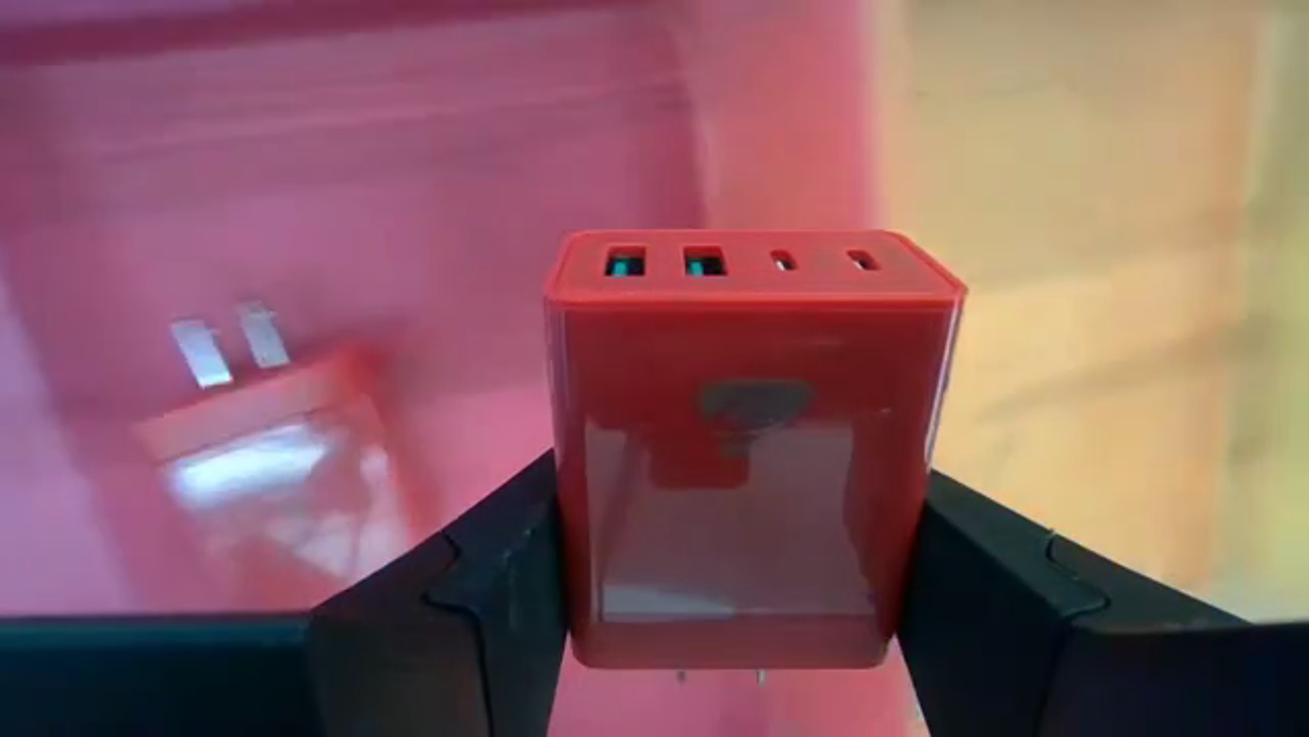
the red charger block grip opening (millimetres):
44
